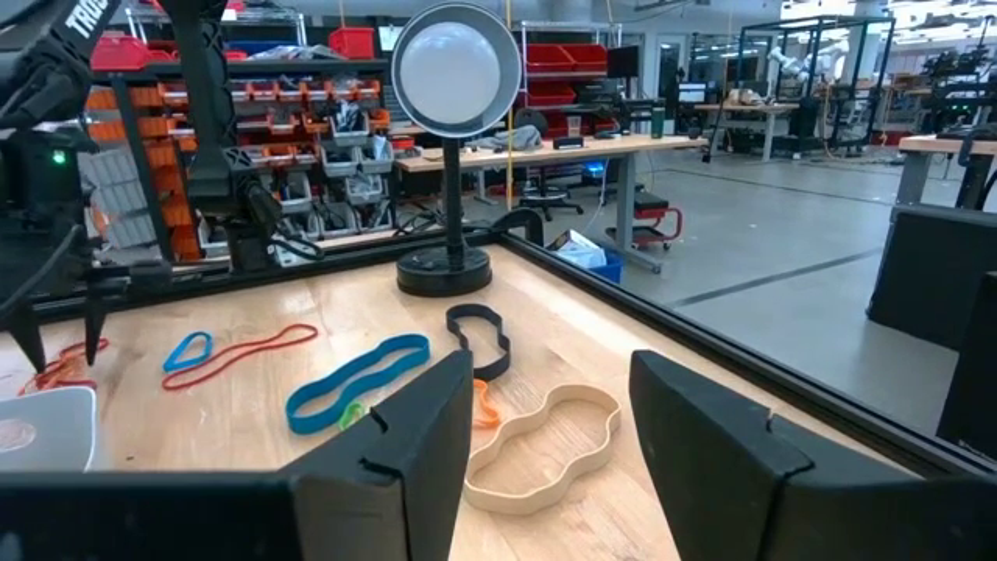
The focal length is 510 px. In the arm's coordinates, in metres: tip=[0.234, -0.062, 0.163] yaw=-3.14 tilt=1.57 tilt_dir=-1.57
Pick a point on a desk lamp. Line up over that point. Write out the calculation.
Desk lamp: at (455, 63)
Going straight down, the gripper lands: below the picture
Error right in the picture ≈ -0.050 m
Error up in the picture ≈ 0.419 m
Picture right, in the arm's axes = (cos(yaw), sin(yaw)) = (cos(-3.14), sin(-3.14)) = (-1.000, -0.002)
Picture up, in the arm's axes = (-sin(yaw), cos(yaw)) = (0.002, -1.000)
Move = error right × picture right + error up × picture up = -0.050 × (-1.000, -0.002) + 0.419 × (0.002, -1.000) = (0.051, -0.419) m
Target = tip + move = (0.234, -0.062) + (0.051, -0.419) = (0.285, -0.481) m
Length of the move = √(0.051² + (-0.419)²) = 0.422 m
Lined up already (within 0.02 m)? 0.422 ≥ 0.02, so no
